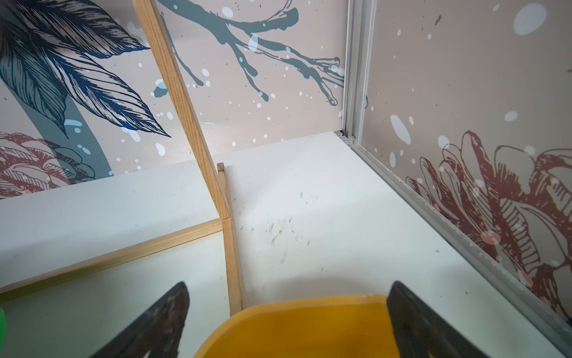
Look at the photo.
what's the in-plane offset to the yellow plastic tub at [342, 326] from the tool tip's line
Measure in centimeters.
3.9 cm right, then 6.4 cm down
